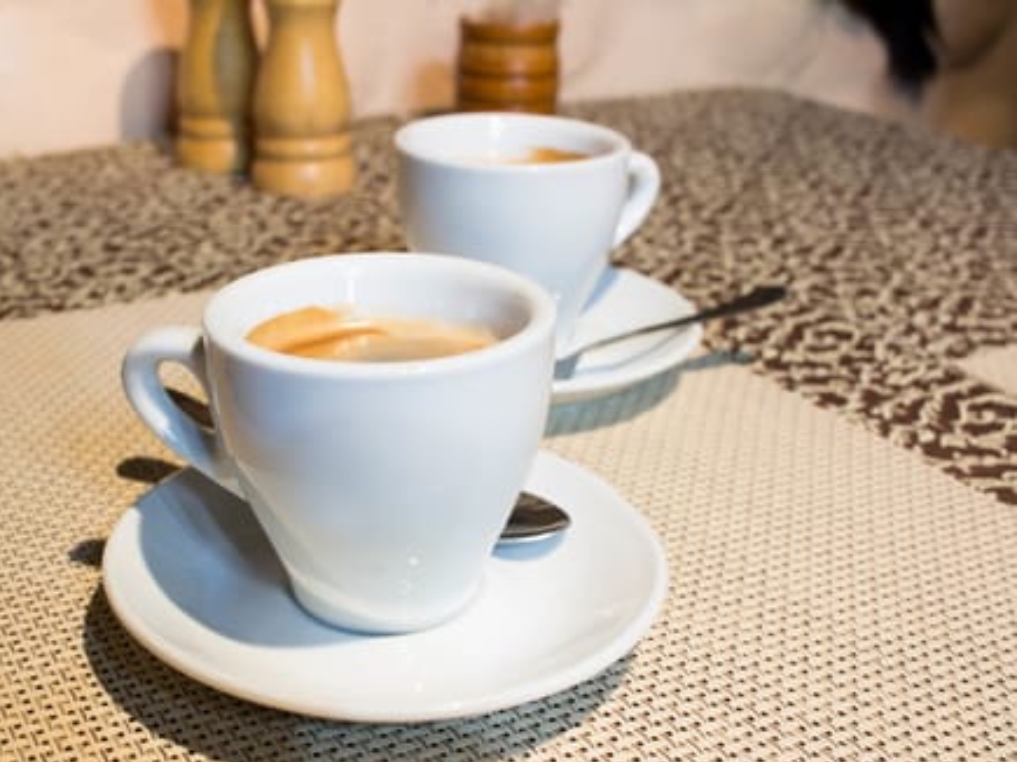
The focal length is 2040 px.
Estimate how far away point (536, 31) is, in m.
0.970
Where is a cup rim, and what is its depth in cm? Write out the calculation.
Pixel: (396, 368)
Edges: (204, 321), (555, 316)
Span in the image = sqrt((555 - 204)^2 + (321 - 316)^2) = 351 px
Physical span: about 8.6 cm
Distance = focal length * physical span / span in the image = 2040 * 8.6 / 351 = 50.0 cm
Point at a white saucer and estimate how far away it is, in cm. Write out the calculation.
Pixel: (361, 676)
Edges: (113, 606), (655, 611)
Span in the image = sqrt((655 - 113)^2 + (611 - 606)^2) = 542 px
Physical span: about 13.6 cm
Distance = focal length * physical span / span in the image = 2040 * 13.6 / 542 = 51.2 cm
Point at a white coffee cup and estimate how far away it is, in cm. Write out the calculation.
Pixel: (365, 431)
Edges: (136, 342), (520, 487)
Span in the image = sqrt((520 - 136)^2 + (487 - 342)^2) = 410 px
Physical span: about 10.0 cm
Distance = focal length * physical span / span in the image = 2040 * 10.0 / 410 = 49.8 cm
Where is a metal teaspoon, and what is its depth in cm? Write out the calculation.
Pixel: (681, 321)
Edges: (557, 361), (786, 288)
Span in the image = sqrt((786 - 557)^2 + (361 - 288)^2) = 240 px
Physical span: about 8.4 cm
Distance = focal length * physical span / span in the image = 2040 * 8.4 / 240 = 71.4 cm
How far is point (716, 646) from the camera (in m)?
0.527
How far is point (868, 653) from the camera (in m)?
0.525
